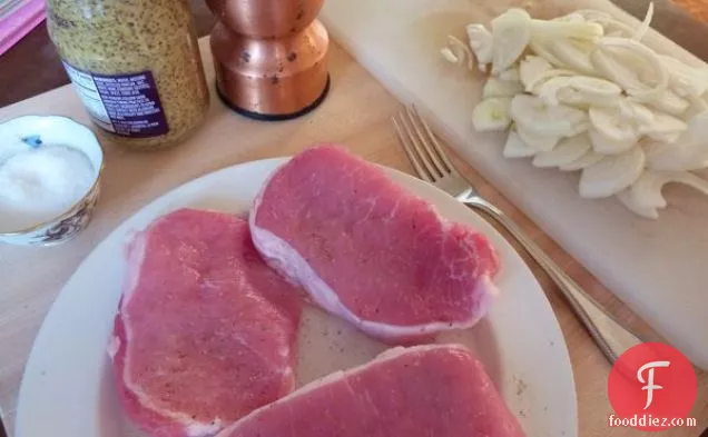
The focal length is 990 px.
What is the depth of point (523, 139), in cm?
49.7
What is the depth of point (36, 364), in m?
0.419
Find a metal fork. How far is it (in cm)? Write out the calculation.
Pixel: (469, 196)
Edge pixels: (393, 118), (625, 349)
Size in the image = √((625 - 393)² + (349 - 118)²) = 327 px
Real size ≈ 16.3 cm
Distance = focal length · real size / size in the image = 990 · 16.3 / 327 = 49.3 cm
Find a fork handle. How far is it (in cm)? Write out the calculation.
Pixel: (572, 290)
Edge pixels: (477, 197), (626, 348)
Size in the image = √((626 - 477)² + (348 - 197)²) = 212 px
Real size ≈ 9.6 cm
Distance = focal length · real size / size in the image = 990 · 9.6 / 212 = 44.8 cm
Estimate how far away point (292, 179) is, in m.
0.455
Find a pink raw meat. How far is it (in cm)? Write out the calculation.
Pixel: (372, 247)
Edge pixels: (263, 189), (485, 311)
Size in the image = √((485 - 263)² + (311 - 189)²) = 253 px
Real size ≈ 11.3 cm
Distance = focal length · real size / size in the image = 990 · 11.3 / 253 = 44.2 cm
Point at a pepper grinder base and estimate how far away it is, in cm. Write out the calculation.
Pixel: (276, 115)
Edge pixels: (224, 103), (324, 100)
Size in the image = √((324 - 224)² + (103 - 100)²) = 100 px
Real size ≈ 5.4 cm
Distance = focal length · real size / size in the image = 990 · 5.4 / 100 = 53.5 cm
